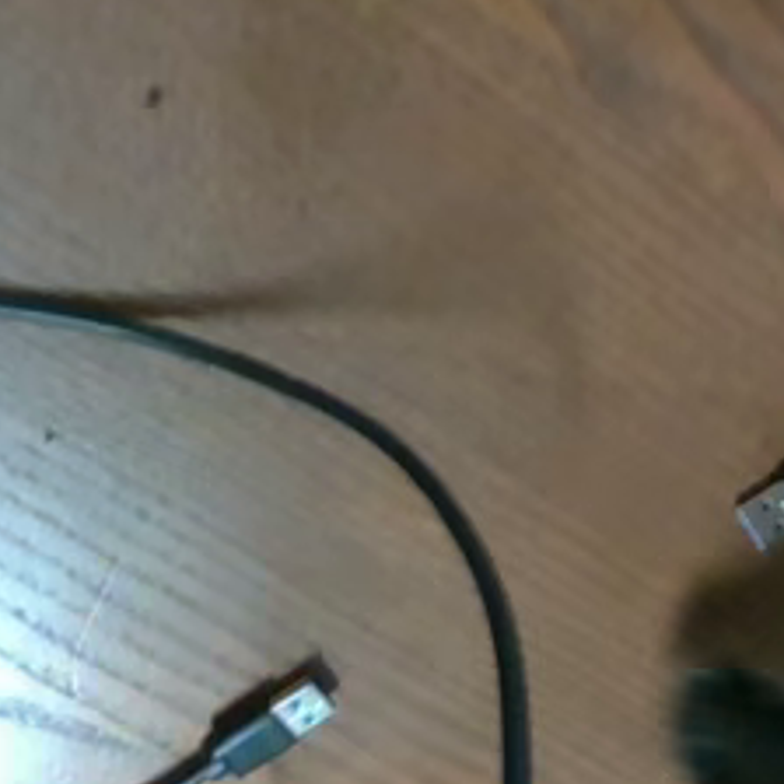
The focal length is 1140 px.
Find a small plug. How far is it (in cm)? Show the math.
Location: (288, 708)
Edge pixels: (214, 756), (334, 677)
Apparent span = √((334 - 214)² + (756 - 677)²) = 144 px
Physical span ≈ 3.5 cm
Depth = focal length · physical span / apparent span = 1140 · 3.5 / 144 = 27.7 cm
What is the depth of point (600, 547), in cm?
27.8
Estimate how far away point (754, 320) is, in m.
0.261
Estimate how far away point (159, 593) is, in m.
0.263
